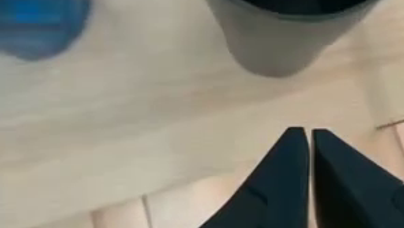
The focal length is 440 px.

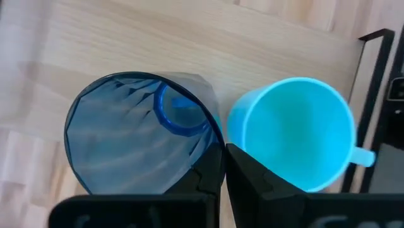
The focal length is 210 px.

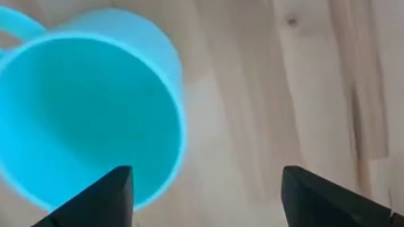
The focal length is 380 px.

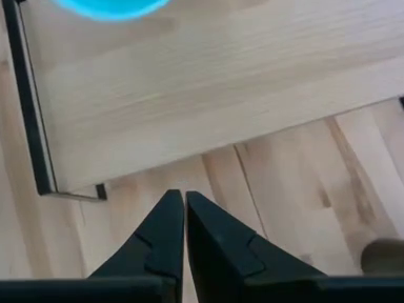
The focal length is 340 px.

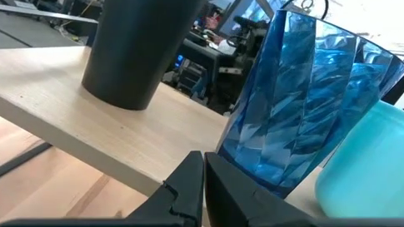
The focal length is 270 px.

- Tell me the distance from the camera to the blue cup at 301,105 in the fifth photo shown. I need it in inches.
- about 6.9in
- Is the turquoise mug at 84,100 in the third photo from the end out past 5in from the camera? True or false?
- true
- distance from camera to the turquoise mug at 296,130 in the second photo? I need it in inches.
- about 7.7in
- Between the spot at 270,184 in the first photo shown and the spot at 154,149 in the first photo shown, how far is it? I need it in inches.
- about 7.2in
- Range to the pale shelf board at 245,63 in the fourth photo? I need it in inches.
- about 12.2in
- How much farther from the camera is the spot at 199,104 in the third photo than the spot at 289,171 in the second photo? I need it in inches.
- 2.8in
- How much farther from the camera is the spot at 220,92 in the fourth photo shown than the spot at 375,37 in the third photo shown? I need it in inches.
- 2.7in
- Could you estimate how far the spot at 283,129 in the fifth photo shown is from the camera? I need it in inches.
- about 7.1in
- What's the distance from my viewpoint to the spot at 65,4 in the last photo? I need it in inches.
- about 118.5in
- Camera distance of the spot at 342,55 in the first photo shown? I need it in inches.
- about 9.8in
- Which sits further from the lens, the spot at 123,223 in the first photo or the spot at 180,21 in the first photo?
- the spot at 123,223 in the first photo
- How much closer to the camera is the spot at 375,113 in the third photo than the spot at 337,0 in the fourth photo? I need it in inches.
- 2.6in
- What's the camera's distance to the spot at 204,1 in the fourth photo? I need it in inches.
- about 12.5in
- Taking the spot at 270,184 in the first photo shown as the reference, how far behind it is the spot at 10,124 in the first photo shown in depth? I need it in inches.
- about 7.4in
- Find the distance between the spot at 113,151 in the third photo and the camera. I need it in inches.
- about 8.4in
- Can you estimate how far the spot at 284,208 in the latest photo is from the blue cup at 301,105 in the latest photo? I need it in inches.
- about 4.8in
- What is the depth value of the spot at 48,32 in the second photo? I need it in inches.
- about 8.6in
